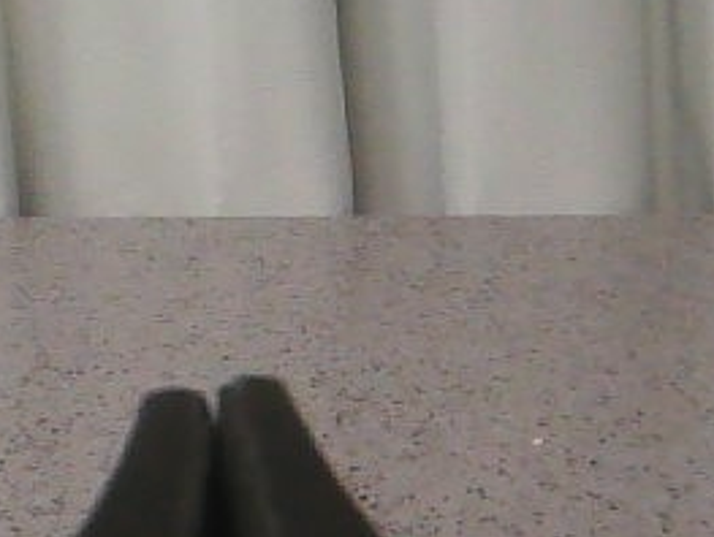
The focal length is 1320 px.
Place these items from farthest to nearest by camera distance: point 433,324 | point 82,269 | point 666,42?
point 666,42
point 82,269
point 433,324

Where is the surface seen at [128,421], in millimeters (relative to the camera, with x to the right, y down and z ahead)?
(-80, 54, 467)

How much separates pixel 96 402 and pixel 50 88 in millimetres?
224

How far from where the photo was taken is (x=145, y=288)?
0.563 meters

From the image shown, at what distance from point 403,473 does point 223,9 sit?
25.2 centimetres

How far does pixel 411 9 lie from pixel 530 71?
0.061m

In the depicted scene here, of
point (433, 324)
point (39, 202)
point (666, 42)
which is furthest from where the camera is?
point (39, 202)

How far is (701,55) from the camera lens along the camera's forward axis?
0.619 meters

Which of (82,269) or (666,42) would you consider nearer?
(82,269)

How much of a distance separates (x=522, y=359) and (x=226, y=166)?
0.190 metres

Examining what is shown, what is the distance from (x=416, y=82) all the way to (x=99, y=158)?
0.535 ft

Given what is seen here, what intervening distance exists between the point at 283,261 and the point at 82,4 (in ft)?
0.544

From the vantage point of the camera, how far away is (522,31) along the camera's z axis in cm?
60.0

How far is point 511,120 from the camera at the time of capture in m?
0.617

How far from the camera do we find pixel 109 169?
0.655 m

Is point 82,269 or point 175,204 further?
point 175,204

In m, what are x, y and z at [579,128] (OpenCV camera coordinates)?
(0.101, -0.065, 0.620)

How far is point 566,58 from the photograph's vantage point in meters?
0.606

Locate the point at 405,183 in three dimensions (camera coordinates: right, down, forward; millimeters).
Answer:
(23, -41, 643)

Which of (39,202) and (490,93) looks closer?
(490,93)

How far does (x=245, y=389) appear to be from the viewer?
0.375 ft

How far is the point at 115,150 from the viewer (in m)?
0.651

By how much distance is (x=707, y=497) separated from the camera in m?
0.424
